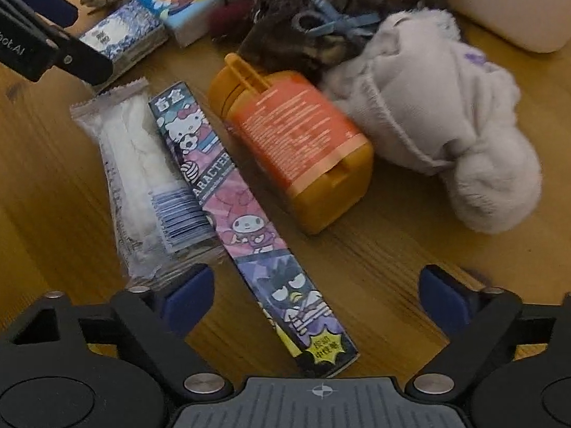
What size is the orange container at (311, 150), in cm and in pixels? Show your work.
Actual span ~ 9.1 cm
Edge pixels: (236, 54), (351, 206)
Span in the image = sqrt((351 - 236)**2 + (206 - 54)**2) = 191 px
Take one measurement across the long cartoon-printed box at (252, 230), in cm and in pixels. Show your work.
Actual span ~ 2.2 cm
Edge pixels: (225, 248), (269, 220)
Span in the image = sqrt((269 - 225)**2 + (248 - 220)**2) = 52 px
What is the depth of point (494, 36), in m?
0.234
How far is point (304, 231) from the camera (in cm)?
18.1
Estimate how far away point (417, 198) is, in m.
0.192
